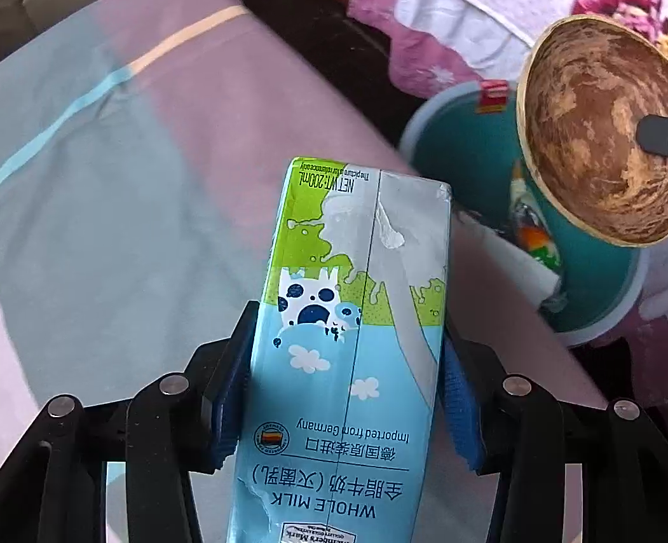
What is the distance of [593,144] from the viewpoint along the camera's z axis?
5.79 inches

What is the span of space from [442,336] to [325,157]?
0.14m

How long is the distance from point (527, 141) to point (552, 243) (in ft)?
0.81

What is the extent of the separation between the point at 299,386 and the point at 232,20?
0.27m

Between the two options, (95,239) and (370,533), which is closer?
(370,533)

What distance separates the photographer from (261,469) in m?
0.09

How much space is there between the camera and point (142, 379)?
0.17m

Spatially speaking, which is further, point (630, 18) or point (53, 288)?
point (630, 18)

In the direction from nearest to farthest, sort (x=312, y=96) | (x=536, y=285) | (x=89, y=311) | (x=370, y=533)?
(x=370, y=533) → (x=89, y=311) → (x=312, y=96) → (x=536, y=285)

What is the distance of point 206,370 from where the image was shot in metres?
0.09

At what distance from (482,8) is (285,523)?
514 mm

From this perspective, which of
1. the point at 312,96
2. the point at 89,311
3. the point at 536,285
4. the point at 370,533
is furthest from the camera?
the point at 536,285

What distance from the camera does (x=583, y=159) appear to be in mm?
148

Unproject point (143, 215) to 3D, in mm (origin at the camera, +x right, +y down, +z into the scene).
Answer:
(-104, -27, 193)

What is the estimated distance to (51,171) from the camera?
20.0cm

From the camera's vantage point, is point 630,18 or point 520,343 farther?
point 630,18

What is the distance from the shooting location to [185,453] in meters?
0.07

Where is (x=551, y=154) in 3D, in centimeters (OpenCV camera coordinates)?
(9.5, -4.8, 14.5)

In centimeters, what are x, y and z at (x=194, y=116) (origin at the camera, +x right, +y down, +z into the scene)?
(-8.5, -9.1, 21.1)

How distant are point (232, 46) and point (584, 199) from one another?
0.24 meters

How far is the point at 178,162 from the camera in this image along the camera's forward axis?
202mm

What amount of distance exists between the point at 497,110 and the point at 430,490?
1.049 ft

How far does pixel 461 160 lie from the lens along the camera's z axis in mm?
386
